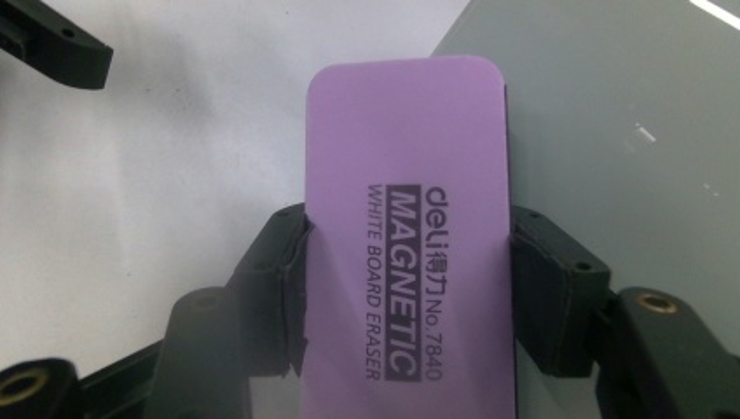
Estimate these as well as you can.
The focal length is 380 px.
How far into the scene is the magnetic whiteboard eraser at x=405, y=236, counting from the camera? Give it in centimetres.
About 8.7 centimetres.
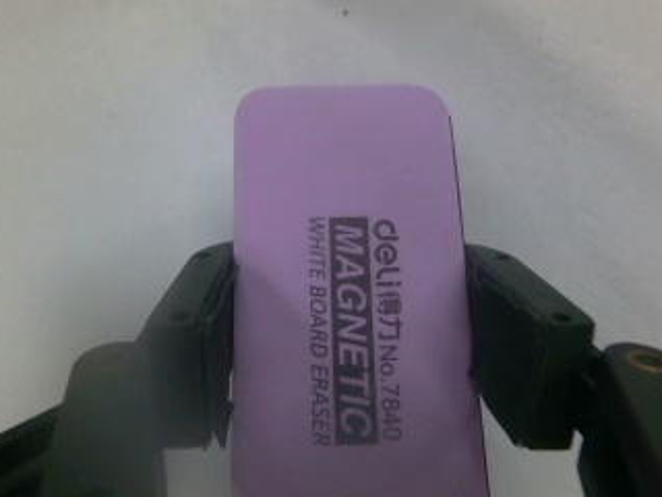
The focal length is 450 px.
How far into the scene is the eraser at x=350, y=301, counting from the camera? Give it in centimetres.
About 8.9 centimetres.
